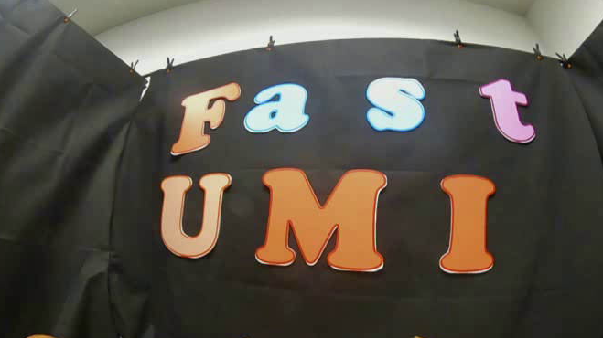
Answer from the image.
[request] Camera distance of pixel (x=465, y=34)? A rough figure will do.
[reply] 53 inches
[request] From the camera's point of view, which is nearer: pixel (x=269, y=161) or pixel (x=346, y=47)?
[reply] Pixel (x=269, y=161)
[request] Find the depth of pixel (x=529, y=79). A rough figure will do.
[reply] 35 inches
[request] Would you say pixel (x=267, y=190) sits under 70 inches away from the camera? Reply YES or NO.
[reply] YES
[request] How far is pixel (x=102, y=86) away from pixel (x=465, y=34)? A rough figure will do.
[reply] 74 inches
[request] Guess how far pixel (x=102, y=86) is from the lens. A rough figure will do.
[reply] 46 inches
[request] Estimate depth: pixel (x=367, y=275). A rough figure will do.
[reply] 29 inches
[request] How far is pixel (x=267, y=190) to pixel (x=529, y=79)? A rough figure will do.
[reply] 44 inches
